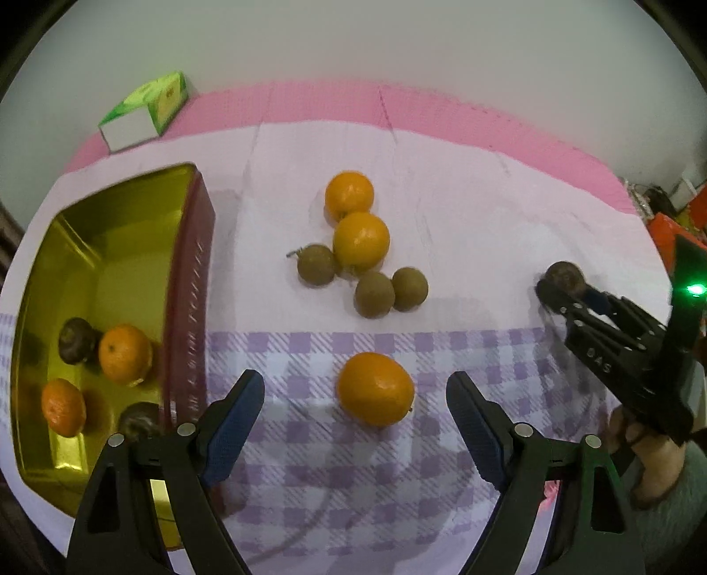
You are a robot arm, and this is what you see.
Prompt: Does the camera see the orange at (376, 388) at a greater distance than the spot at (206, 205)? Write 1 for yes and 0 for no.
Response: 0

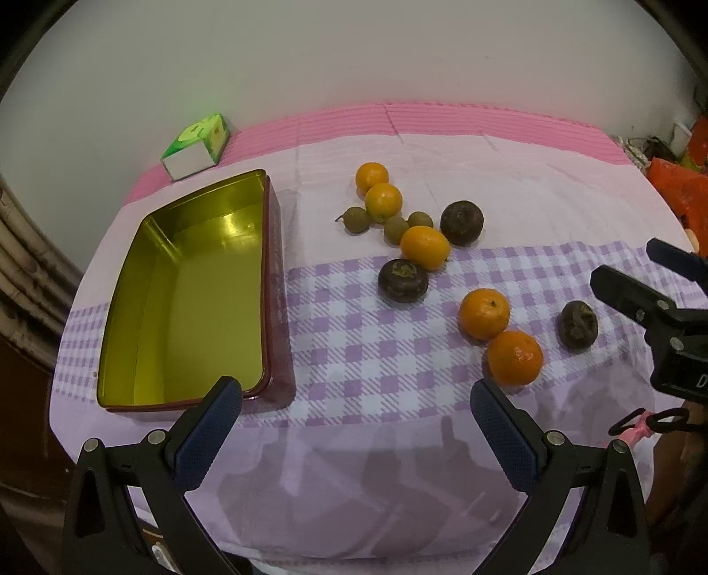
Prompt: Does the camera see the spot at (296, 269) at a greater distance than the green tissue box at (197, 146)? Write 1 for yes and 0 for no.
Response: 0

